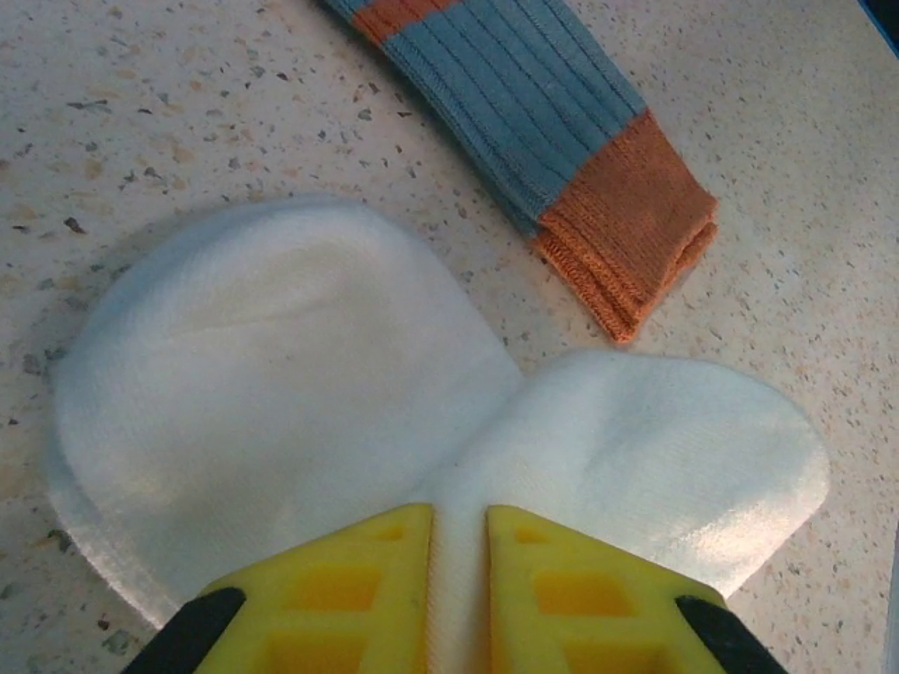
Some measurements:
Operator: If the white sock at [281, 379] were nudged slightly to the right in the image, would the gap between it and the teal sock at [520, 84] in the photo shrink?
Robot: yes
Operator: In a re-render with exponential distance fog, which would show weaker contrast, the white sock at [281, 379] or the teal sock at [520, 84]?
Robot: the teal sock
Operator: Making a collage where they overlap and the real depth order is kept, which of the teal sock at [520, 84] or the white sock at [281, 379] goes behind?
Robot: the teal sock
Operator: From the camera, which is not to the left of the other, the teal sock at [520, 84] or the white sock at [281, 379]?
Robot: the teal sock
